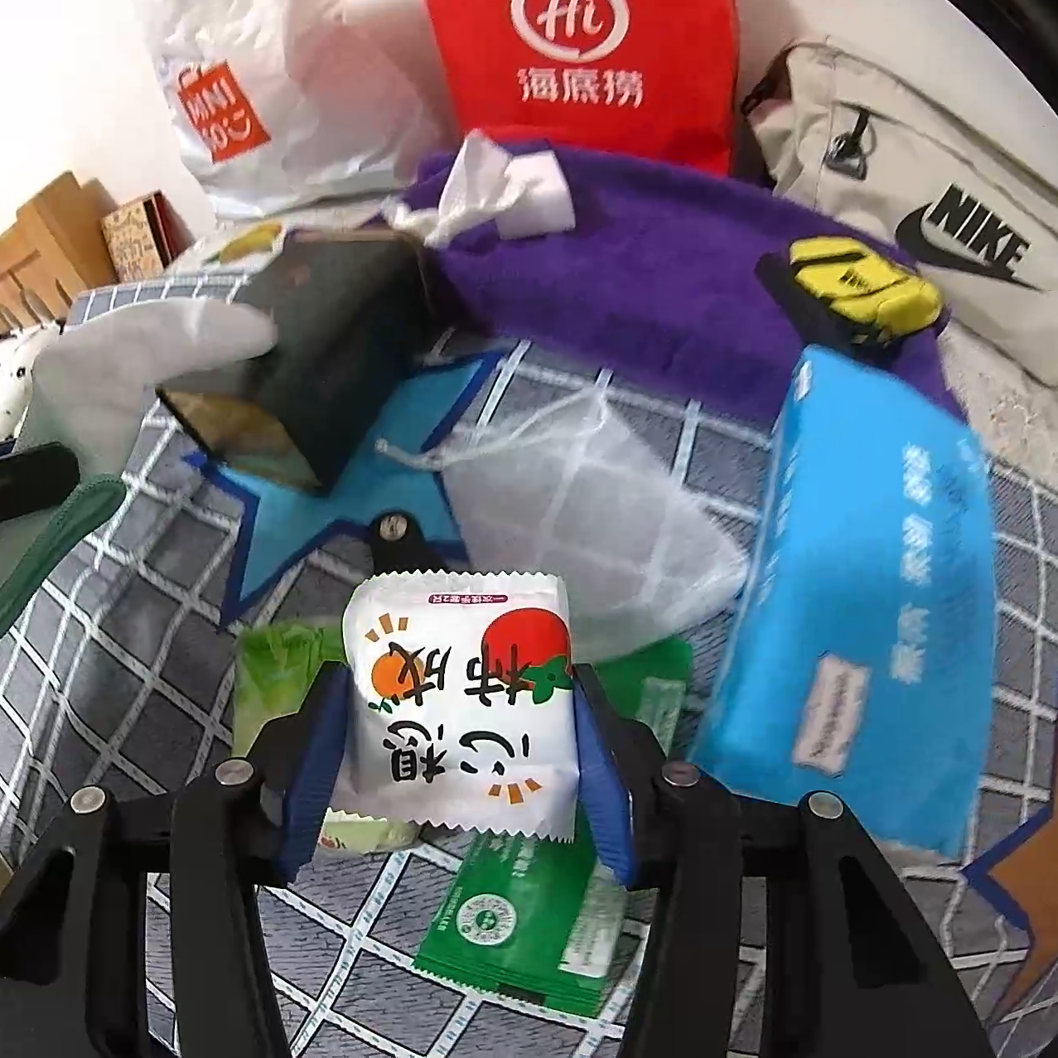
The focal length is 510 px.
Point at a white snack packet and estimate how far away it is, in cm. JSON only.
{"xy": [462, 715], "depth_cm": 10.3}
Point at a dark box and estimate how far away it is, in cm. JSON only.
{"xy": [287, 416], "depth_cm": 17.3}
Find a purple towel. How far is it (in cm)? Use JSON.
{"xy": [651, 289], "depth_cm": 24.0}
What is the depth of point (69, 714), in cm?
17.2
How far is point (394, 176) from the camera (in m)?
0.346
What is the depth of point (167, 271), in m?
0.389
